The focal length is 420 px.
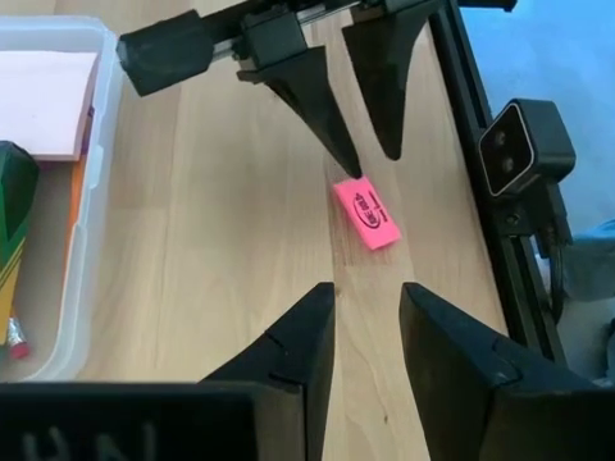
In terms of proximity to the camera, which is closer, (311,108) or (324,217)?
(311,108)

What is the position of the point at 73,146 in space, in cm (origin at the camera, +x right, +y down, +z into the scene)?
(-12.8, -4.6, 23.3)

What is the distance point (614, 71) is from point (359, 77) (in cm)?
162.1

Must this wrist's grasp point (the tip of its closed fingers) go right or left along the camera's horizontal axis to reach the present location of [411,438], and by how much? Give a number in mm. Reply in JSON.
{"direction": "right", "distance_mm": 36}

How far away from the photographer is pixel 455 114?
29.4 cm

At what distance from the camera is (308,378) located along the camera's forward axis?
6.4 cm

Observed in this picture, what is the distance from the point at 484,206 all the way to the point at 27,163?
26.1cm

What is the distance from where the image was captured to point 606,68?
1382 millimetres

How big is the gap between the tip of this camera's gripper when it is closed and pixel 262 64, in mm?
115

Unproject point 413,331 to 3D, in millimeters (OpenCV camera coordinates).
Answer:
(23, 22, 90)

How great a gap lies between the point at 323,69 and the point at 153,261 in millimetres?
138

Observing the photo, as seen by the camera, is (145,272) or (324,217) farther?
(324,217)

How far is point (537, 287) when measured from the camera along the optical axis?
0.774 ft

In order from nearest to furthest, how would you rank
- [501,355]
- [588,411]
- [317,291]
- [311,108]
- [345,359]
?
[588,411], [501,355], [317,291], [311,108], [345,359]

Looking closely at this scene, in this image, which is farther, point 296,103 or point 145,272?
point 145,272

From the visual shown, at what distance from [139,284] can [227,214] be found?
6.2 cm

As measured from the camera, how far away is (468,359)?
0.064m

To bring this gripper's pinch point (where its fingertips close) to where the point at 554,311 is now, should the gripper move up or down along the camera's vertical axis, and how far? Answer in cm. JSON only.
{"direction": "down", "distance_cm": 2.7}

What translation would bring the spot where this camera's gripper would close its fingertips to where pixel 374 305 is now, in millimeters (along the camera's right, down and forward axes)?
(22, 22, 121)

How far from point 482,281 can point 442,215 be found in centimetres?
4.7

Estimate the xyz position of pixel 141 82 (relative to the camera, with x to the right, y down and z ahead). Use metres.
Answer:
(-0.061, -0.054, 0.156)

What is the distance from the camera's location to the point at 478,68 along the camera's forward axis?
30.9 centimetres

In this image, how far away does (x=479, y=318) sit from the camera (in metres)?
0.230

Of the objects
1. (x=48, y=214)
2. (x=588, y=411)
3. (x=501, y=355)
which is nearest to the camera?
(x=588, y=411)

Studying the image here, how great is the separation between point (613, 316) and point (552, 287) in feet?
3.365

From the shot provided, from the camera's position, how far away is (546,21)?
4.818 feet

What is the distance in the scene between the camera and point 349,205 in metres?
0.249
